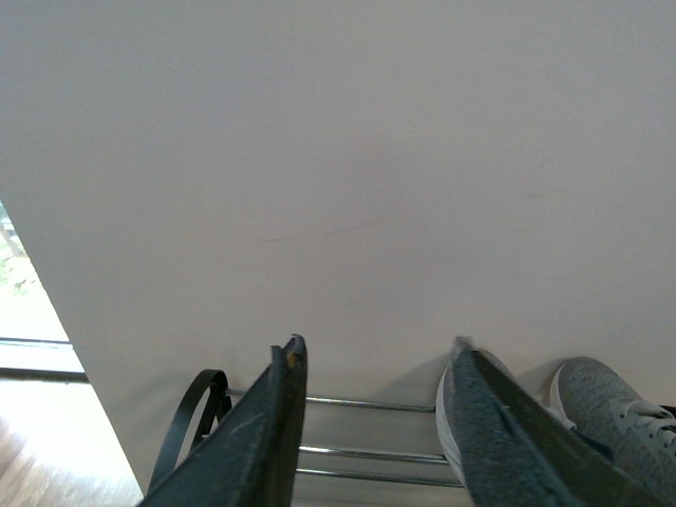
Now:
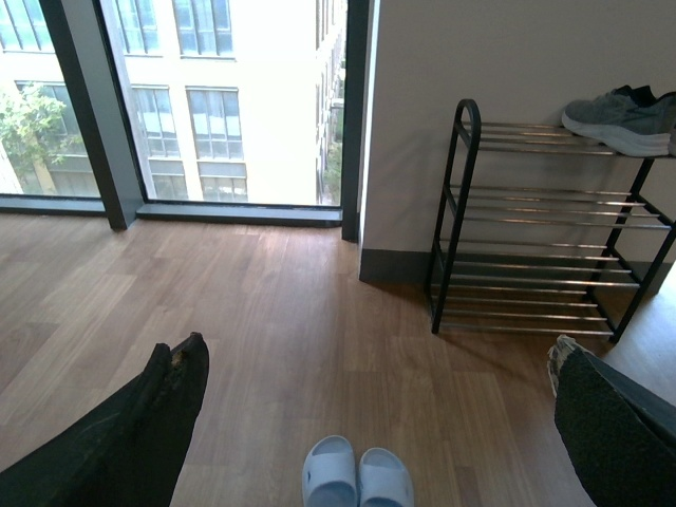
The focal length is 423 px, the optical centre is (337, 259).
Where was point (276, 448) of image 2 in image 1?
out of view
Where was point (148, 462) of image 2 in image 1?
on the gripper
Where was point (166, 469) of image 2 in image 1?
on the gripper
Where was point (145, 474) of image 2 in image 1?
on the gripper
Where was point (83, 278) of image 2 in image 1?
hidden
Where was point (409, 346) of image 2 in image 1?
hidden
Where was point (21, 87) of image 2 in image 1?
out of view
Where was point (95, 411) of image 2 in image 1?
on the gripper
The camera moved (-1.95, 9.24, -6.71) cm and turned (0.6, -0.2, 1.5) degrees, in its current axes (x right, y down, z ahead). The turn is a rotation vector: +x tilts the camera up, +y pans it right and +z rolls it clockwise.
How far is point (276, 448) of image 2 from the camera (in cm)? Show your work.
Same point in image 1: out of view, so can't triangulate
Estimated depth ≈ 70.9 cm
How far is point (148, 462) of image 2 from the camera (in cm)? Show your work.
Same point in image 1: it moves with the camera, so can't triangulate
Estimated depth ≈ 7.4 cm
